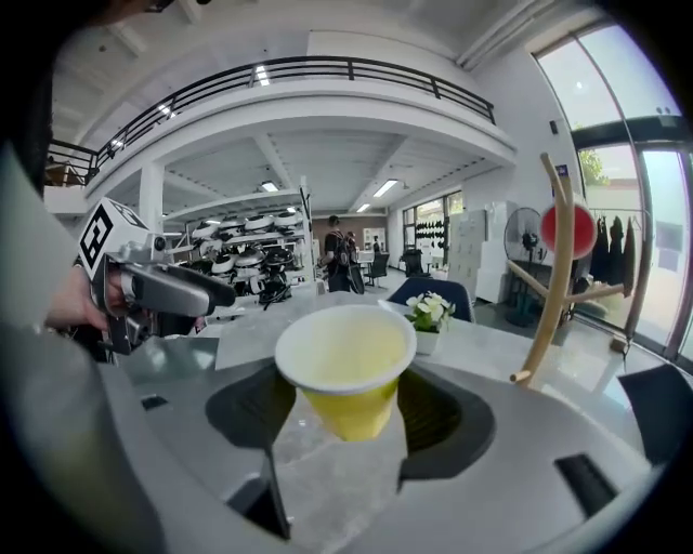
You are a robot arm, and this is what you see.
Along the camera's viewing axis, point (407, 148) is 2.3 metres out.
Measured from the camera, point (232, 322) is 0.6 metres away.
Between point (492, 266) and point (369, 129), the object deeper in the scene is point (492, 266).
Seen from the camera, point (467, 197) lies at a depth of 3.0 metres.
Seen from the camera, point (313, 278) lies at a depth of 1.7 metres.
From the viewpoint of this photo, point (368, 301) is 0.7 metres away.
